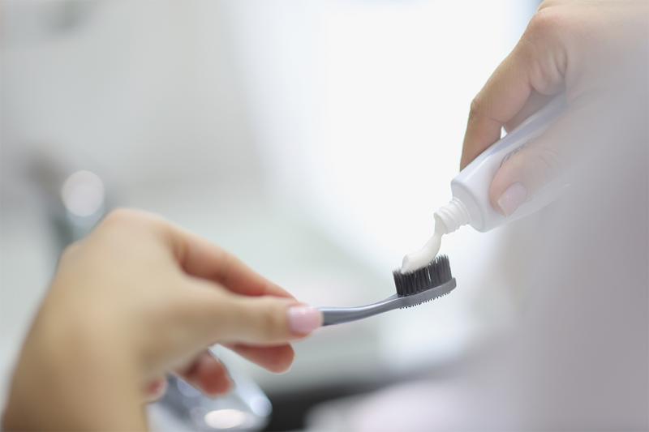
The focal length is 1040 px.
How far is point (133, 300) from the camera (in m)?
0.37
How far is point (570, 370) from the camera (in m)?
0.47
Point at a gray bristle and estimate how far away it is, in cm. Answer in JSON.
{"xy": [423, 277], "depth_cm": 49.2}
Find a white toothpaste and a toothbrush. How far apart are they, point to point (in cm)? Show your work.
White toothpaste: at (424, 250), depth ≈ 49.6 cm
Toothbrush: at (405, 294), depth ≈ 48.9 cm
Offset in the image plane ≈ 2.3 cm
Depth offset = 49.6 − 48.9 = 0.7 cm
Total distance = √(offset in the image plane² + depth offset²) = √(2.3² + 0.7²) = 2.4 cm
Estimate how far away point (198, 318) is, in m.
0.38
